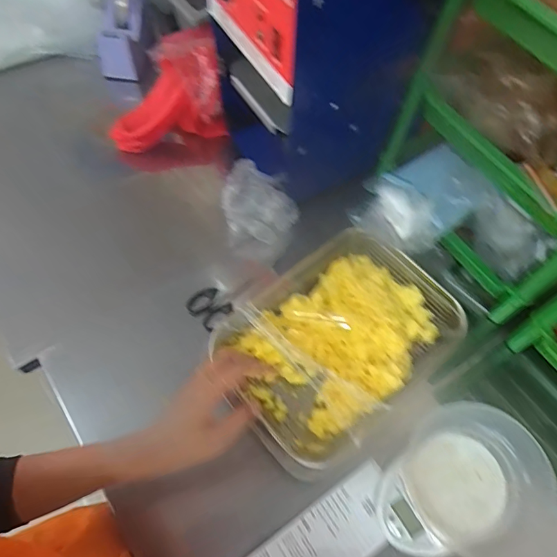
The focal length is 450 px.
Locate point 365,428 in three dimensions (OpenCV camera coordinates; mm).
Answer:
(103, 178, 519)

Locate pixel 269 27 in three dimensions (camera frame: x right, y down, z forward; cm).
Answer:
(-0.9, -26.2, 49.3)

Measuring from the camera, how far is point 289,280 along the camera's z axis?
59.4 centimetres

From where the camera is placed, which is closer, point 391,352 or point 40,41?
point 391,352

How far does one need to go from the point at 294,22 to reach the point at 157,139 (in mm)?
374

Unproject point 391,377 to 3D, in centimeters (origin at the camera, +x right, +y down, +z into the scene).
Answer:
(13.8, 12.2, 54.3)

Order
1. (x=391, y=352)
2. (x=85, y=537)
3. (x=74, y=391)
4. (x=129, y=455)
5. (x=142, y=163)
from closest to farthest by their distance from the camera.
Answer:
(x=129, y=455) < (x=85, y=537) < (x=391, y=352) < (x=74, y=391) < (x=142, y=163)

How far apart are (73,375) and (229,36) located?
0.506m

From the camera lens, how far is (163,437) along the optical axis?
1.330 feet

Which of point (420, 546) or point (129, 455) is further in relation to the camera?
point (420, 546)

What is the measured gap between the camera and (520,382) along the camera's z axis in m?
0.637

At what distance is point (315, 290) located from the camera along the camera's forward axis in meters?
0.601

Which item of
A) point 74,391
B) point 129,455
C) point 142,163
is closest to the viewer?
point 129,455

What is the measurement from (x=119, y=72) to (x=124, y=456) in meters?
0.783

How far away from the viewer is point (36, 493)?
0.383m

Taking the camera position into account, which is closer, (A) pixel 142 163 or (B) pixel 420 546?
(B) pixel 420 546

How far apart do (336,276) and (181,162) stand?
0.406m

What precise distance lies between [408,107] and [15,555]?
2.050 ft

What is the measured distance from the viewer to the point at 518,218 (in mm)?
595

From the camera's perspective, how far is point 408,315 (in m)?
0.604

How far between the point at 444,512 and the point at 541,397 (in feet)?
0.864

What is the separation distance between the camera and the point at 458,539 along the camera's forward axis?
0.473 m

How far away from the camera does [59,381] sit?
0.633 metres
